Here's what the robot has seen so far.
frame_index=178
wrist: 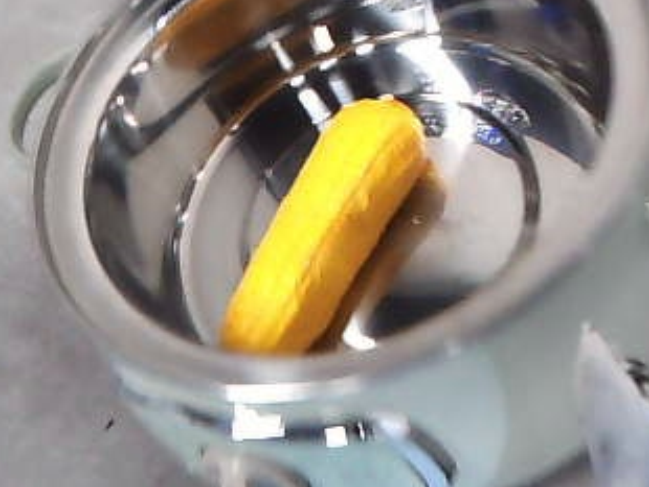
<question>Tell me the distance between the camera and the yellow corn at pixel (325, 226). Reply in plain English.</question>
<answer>36.8 cm.</answer>
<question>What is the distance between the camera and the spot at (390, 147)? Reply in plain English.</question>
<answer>The depth is 38.0 cm.</answer>
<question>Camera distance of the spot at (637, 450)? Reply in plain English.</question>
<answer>11.9 cm from the camera.</answer>
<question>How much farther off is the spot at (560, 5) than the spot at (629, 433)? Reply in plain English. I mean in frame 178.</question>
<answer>Around 23.9 cm deeper.</answer>
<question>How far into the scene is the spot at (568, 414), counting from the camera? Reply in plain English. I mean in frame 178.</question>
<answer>Looks like 32.8 cm.</answer>
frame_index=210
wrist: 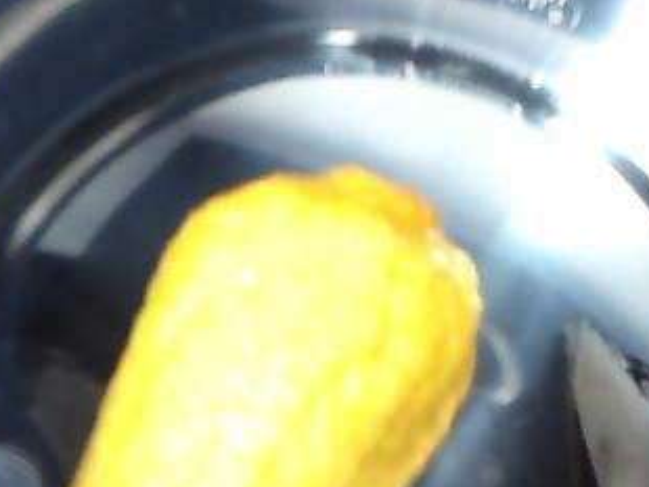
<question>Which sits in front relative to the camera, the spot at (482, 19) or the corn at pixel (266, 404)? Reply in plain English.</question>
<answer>The corn at pixel (266, 404).</answer>
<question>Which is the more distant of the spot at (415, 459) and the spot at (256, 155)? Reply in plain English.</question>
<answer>The spot at (256, 155) lies farther out.</answer>
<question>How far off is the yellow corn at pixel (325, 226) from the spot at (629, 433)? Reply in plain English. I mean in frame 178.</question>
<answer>The distance is about 25.3 cm.</answer>
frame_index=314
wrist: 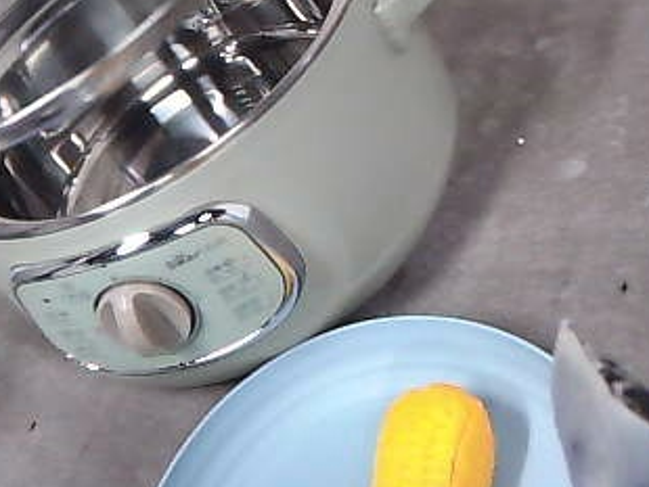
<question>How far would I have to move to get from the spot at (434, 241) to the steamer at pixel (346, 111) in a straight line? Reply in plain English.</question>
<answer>Around 10.5 cm.</answer>
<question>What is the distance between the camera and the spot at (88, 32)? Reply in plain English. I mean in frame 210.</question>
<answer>Estimated at 15.2 cm.</answer>
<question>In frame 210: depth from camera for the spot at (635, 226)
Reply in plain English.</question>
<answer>Depth: 15.6 cm.</answer>
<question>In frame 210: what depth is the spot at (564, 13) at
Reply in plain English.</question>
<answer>I'd say 14.8 cm.</answer>
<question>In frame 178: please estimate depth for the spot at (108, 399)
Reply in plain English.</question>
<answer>I'd say 46.3 cm.</answer>
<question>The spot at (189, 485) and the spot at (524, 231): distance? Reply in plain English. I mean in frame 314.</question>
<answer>18.5 cm or so.</answer>
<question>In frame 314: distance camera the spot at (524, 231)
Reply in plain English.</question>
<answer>It's 43.4 cm away.</answer>
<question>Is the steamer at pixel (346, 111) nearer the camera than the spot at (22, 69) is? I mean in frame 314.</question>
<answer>yes</answer>
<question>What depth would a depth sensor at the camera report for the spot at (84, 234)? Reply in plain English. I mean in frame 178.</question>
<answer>It's roughly 35.4 cm from the lens.</answer>
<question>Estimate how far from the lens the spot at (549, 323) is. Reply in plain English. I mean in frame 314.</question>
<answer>Depth: 39.9 cm.</answer>
